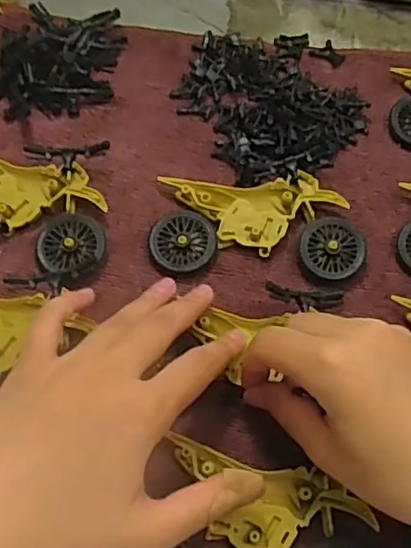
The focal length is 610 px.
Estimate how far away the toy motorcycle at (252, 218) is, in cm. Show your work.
Endpoints: (157, 179), (349, 209)
Real size ~ 11.0 cm
Apparent size = sqrt((349 - 157)**2 + (209 - 179)**2) = 194 px
Depth = focal length * real size / apparent size = 610 * 11.0 / 194 = 34.6 cm
